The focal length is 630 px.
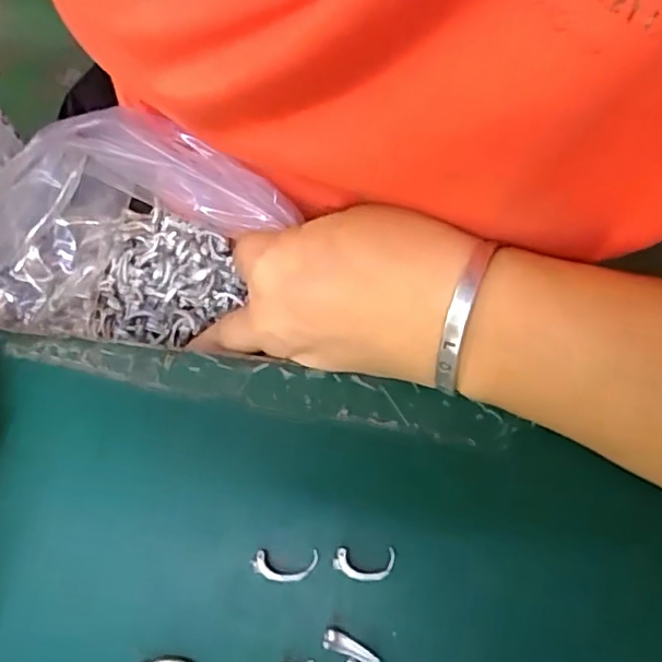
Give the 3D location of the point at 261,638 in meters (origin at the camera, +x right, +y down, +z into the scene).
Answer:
(-0.024, 0.107, 0.219)

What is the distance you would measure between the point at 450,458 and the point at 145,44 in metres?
0.186

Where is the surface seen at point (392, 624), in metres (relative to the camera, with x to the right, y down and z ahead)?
(0.021, 0.102, 0.218)

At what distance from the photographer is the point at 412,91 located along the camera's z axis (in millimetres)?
191

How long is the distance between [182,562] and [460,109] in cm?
18.2

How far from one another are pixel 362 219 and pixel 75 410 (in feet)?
0.444

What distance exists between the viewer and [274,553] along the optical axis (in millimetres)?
229

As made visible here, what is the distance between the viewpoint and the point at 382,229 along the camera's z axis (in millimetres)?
221

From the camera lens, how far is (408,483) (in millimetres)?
236

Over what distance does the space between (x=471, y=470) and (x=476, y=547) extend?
28mm

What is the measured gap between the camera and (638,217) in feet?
0.637

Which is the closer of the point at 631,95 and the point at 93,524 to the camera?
the point at 631,95

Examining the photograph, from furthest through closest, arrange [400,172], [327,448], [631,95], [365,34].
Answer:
[327,448] > [400,172] > [365,34] > [631,95]

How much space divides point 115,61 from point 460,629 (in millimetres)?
241

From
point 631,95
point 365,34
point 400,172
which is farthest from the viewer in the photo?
point 400,172

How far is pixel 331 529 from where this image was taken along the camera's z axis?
0.756 ft

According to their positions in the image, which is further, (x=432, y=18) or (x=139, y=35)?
(x=139, y=35)

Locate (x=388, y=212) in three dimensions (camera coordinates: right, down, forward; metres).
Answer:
(0.021, -0.042, 0.225)

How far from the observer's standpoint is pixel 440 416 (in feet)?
0.797

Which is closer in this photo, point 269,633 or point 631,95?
point 631,95

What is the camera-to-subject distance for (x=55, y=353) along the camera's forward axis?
257mm

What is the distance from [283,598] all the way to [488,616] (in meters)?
0.072

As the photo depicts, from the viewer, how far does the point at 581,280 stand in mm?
201
